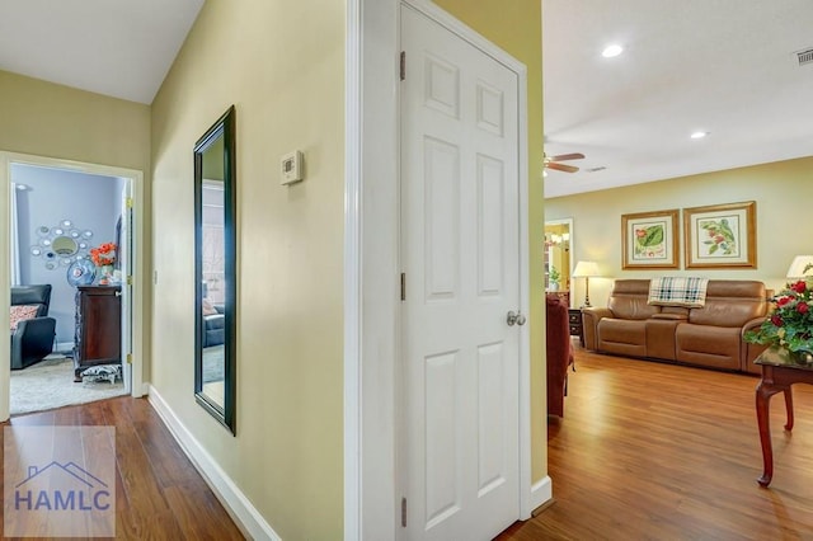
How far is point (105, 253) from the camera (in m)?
4.703
